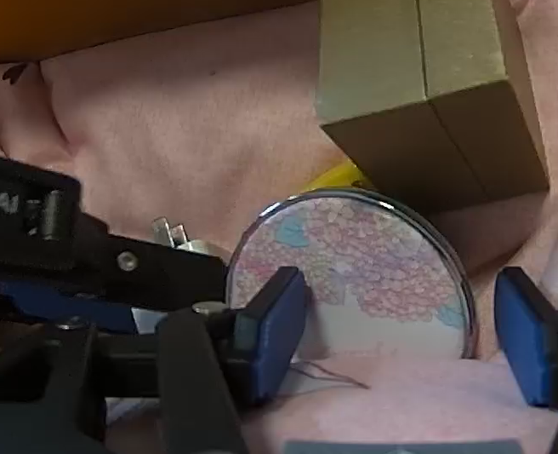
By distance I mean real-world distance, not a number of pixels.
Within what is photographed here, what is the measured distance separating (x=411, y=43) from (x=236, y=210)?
0.324 feet

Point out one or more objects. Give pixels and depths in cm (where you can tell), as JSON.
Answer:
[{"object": "gold box", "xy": [426, 52], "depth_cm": 13.1}, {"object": "compact mirror", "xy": [348, 273]}]

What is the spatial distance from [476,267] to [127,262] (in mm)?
96

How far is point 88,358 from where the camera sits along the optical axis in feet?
0.29

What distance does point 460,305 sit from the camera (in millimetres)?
138

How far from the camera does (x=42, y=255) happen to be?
0.14 m

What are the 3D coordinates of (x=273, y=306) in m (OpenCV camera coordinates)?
(-0.001, 0.014, 0.116)

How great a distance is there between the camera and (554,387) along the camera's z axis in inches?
3.40

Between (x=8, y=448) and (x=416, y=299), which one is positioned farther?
(x=416, y=299)

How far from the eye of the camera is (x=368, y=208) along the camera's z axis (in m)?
0.15

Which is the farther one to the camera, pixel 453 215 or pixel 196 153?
pixel 196 153

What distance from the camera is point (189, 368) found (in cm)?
8.4

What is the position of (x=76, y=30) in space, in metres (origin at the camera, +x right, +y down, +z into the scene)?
(-0.091, -0.081, 0.258)

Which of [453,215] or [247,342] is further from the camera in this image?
[453,215]

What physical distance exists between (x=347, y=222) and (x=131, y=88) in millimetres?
135

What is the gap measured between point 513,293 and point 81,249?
9.9 centimetres

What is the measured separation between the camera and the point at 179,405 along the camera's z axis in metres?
0.07

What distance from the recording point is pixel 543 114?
0.17 metres
